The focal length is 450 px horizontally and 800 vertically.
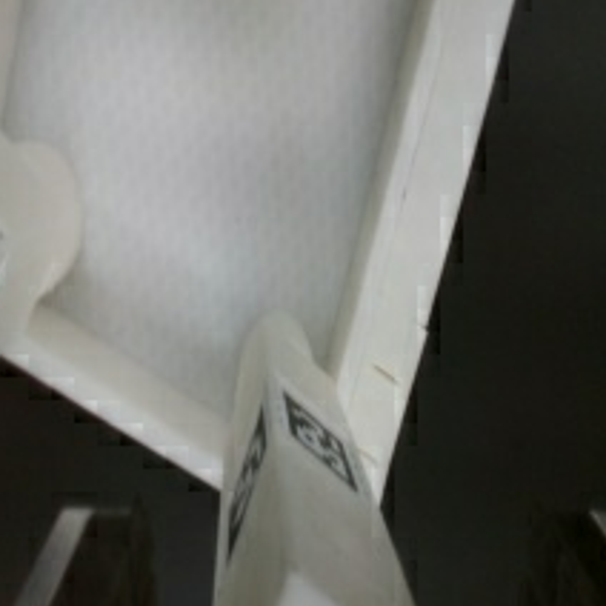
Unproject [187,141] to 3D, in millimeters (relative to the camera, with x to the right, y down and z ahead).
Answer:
(-47, -37, 185)

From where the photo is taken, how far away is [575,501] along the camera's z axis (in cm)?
22.3

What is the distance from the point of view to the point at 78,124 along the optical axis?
18.1 centimetres

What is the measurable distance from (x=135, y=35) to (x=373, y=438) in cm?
13.0

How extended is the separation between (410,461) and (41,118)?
0.177 meters

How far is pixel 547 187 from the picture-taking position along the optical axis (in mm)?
203

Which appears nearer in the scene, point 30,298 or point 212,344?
point 30,298

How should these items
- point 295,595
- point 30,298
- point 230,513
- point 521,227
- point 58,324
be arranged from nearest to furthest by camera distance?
1. point 295,595
2. point 230,513
3. point 30,298
4. point 58,324
5. point 521,227

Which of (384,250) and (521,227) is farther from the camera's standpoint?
(521,227)

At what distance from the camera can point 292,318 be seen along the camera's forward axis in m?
0.196

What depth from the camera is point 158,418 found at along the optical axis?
6.77 inches

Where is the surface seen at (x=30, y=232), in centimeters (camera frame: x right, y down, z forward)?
(-8.1, -1.2, 13.6)

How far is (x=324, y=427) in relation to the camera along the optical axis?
0.129 metres

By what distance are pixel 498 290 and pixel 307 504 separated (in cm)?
15.0

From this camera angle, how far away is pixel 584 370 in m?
0.216

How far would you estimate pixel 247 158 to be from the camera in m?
0.188

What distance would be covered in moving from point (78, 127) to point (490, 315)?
182 mm

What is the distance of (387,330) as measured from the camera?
17.5 centimetres

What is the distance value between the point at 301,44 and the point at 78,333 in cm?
11.2

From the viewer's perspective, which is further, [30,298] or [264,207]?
[264,207]

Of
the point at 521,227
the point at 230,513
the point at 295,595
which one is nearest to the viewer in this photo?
the point at 295,595

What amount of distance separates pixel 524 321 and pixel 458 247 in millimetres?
39

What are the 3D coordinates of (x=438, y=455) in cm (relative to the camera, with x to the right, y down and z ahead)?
(6.4, 4.1, 21.3)
